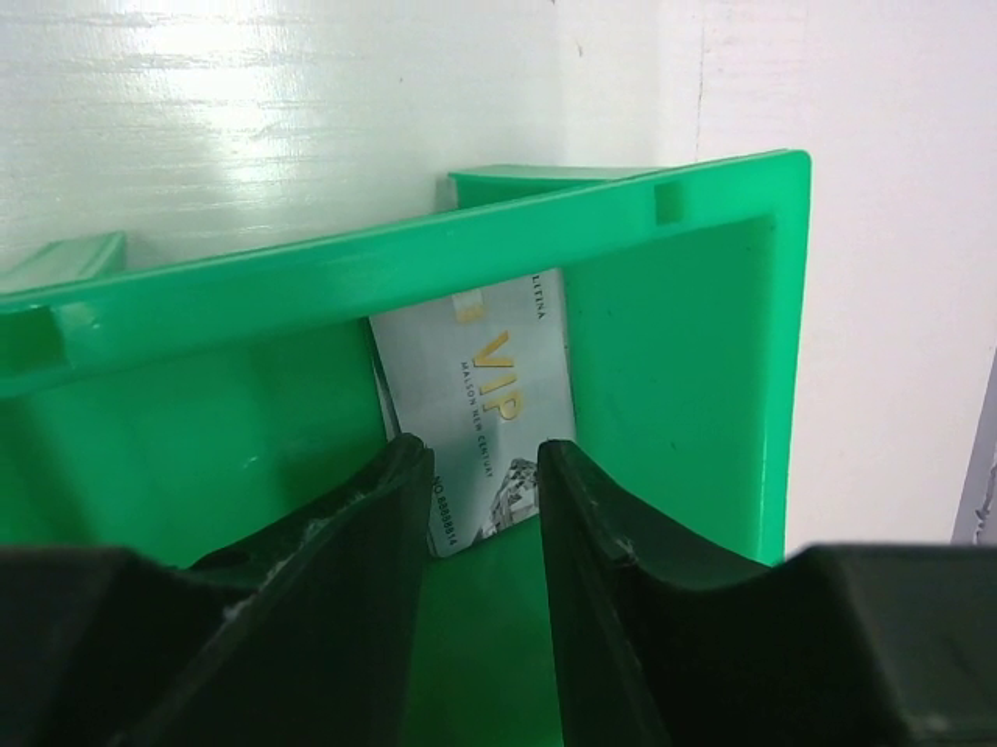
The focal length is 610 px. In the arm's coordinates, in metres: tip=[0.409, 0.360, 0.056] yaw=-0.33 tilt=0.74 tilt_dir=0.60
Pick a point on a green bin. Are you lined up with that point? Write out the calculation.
Green bin: pixel (686, 312)
Spot straight below the gripper: (443, 412)
Gap right in the image ≈ 0.036 m
Gap up in the image ≈ 0.034 m
Image right, in the arm's axes = (cos(yaw), sin(yaw)) = (cos(-0.33), sin(-0.33)) = (0.946, -0.324)
Image up, in the arm's axes = (-sin(yaw), cos(yaw)) = (0.324, 0.946)
Move = gap right × image right + gap up × image up = 0.036 × (0.946, -0.324) + 0.034 × (0.324, 0.946) = (0.045, 0.020) m
New position = tip + move = (0.409, 0.360) + (0.045, 0.020) = (0.454, 0.380) m
Length of the move = √(0.045² + 0.020²) = 0.049 m
Lined up (within 0.02 m)? 0.049 ≥ 0.02, so no
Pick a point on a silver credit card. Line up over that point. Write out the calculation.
Silver credit card: pixel (483, 397)
Spot straight below the gripper: (443, 412)
Gap right in the image ≈ 0.012 m
Gap up in the image ≈ 0.002 m
Image right, in the arm's axes = (cos(yaw), sin(yaw)) = (cos(-0.33), sin(-0.33)) = (0.946, -0.324)
Image up, in the arm's axes = (-sin(yaw), cos(yaw)) = (0.324, 0.946)
Move = gap right × image right + gap up × image up = 0.012 × (0.946, -0.324) + 0.002 × (0.324, 0.946) = (0.012, -0.002) m
New position = tip + move = (0.409, 0.360) + (0.012, -0.002) = (0.421, 0.358) m
Length of the move = √(0.012² + (-0.002)²) = 0.012 m
Lined up to begin with (within 0.02 m)? 0.012 < 0.02, so yes
